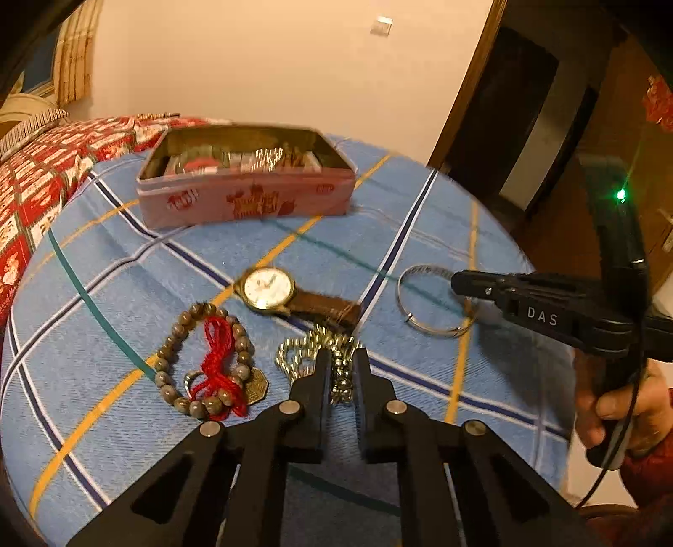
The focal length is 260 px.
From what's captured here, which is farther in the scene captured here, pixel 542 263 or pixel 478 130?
pixel 478 130

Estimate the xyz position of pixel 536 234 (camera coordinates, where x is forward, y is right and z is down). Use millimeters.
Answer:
(1284, 1270, -357)

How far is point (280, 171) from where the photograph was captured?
0.618 feet

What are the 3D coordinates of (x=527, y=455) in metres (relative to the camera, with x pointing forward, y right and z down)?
(0.112, 0.127, 0.111)

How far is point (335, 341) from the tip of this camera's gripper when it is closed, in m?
0.015

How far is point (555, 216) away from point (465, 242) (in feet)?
4.661

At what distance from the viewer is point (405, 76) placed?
85.7cm

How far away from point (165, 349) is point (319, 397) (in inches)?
3.60

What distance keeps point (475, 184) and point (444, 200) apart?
8.758ft

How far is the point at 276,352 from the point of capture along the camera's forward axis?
136 millimetres

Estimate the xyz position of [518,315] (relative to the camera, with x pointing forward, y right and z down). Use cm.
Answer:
(11.6, 9.7, 1.4)

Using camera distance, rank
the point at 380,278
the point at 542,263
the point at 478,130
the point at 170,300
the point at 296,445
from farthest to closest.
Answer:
1. the point at 478,130
2. the point at 542,263
3. the point at 380,278
4. the point at 170,300
5. the point at 296,445

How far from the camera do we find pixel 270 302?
0.149 metres

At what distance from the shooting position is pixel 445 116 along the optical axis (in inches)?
37.01

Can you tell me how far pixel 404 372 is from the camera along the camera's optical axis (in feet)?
0.481

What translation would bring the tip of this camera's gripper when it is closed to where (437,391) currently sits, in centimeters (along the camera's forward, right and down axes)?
(1.0, 6.0, 2.7)

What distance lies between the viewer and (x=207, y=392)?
4.17 inches

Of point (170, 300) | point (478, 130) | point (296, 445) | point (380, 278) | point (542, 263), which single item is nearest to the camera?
point (296, 445)

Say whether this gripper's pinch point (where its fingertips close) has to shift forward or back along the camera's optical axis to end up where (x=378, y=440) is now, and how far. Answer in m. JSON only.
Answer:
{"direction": "back", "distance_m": 0.067}

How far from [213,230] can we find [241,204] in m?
0.032

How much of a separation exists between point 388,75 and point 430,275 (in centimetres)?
119.1

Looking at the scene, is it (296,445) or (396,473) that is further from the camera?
(396,473)

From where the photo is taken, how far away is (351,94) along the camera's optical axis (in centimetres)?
99.2

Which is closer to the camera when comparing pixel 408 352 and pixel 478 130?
pixel 408 352

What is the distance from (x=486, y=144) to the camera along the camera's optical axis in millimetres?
2032

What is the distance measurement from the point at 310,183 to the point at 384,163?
8.02 inches

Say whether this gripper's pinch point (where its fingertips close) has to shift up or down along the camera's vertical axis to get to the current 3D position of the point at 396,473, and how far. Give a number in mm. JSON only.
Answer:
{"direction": "down", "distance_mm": 55}
